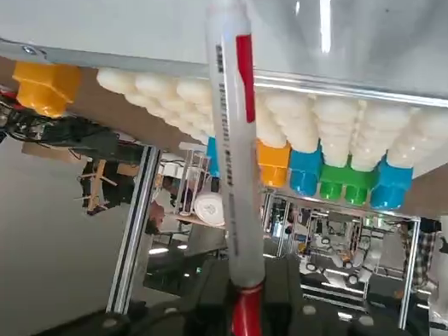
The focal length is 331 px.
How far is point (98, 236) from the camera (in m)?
3.752
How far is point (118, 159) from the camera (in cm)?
103.0
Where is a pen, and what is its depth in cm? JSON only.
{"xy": [233, 165], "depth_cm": 10.4}
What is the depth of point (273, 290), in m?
0.116
